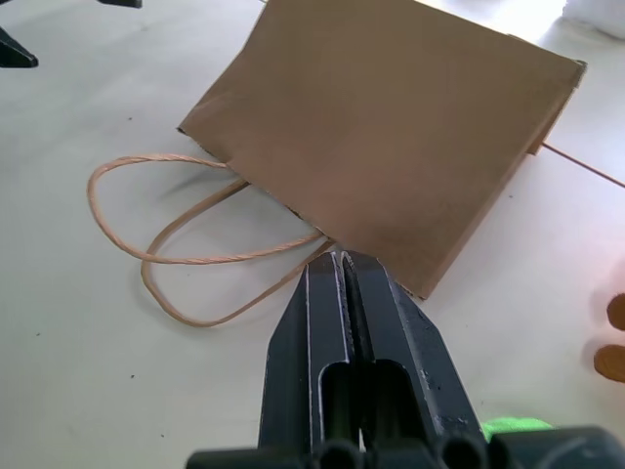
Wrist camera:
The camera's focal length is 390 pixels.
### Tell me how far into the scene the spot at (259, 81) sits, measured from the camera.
250 mm

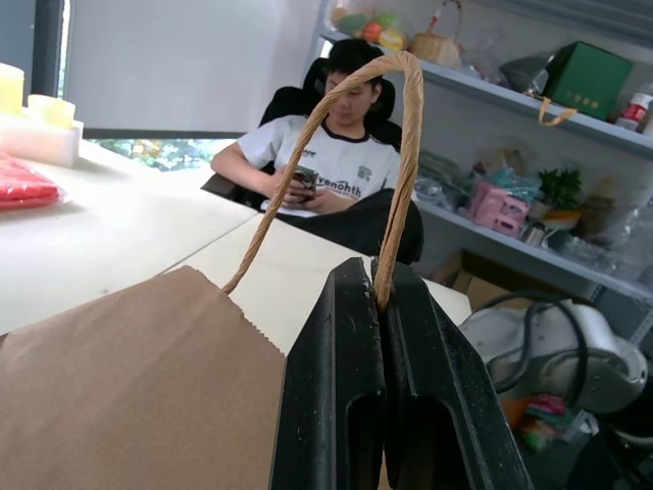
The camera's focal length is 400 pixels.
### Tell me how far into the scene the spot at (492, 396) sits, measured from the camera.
61 mm

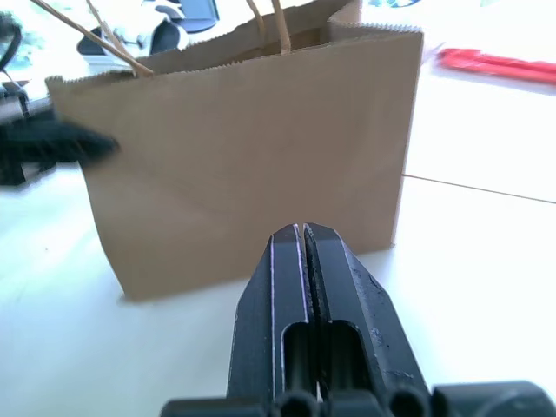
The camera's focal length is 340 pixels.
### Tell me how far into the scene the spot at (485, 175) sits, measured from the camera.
284 mm

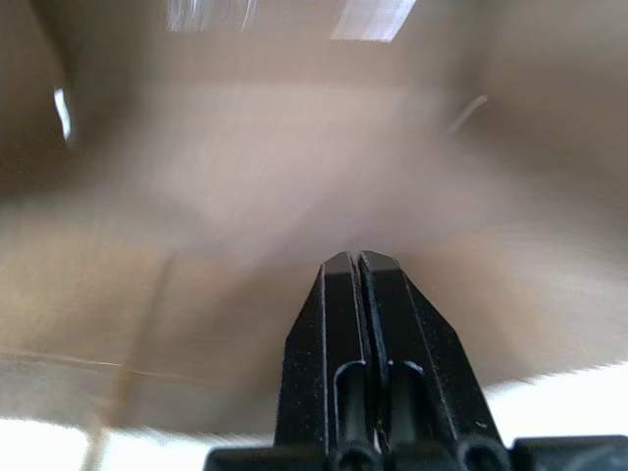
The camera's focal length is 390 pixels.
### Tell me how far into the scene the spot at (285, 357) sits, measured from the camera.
65 mm

